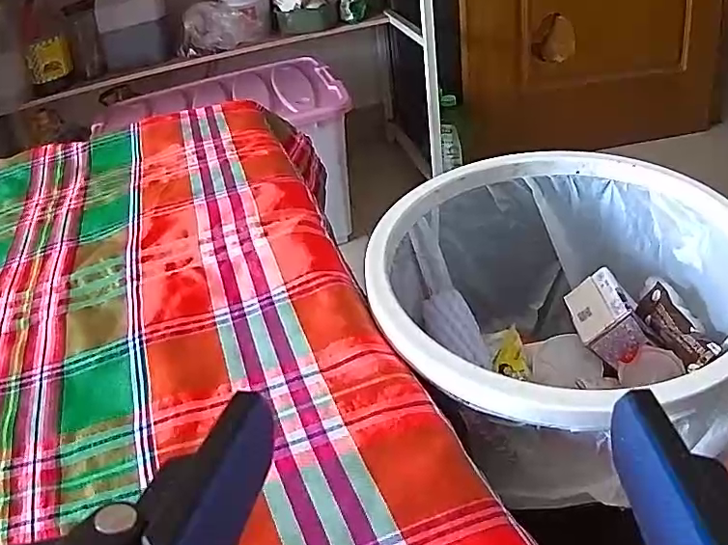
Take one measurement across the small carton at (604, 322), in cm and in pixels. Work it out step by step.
True size ≈ 4.1 cm
Edges: (581, 341), (633, 300)
Size in the image = √((633 − 581)² + (341 − 300)²) = 66 px
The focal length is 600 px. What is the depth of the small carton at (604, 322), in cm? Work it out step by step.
Distance = focal length × true size ÷ size in the image = 600 × 4.1 ÷ 66 = 37.3 cm
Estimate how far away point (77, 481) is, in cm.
21.4
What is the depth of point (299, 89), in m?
1.15
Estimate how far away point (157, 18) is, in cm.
115.2
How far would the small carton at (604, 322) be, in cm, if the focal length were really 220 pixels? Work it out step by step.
Distance = focal length × true size ÷ size in the image = 220 × 4.1 ÷ 66 = 13.7 cm
